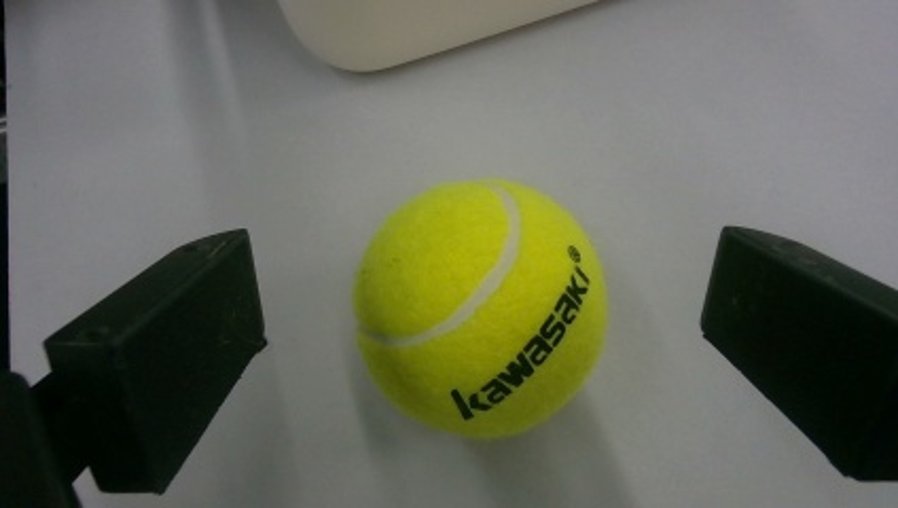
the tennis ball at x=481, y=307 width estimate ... 2.3 in
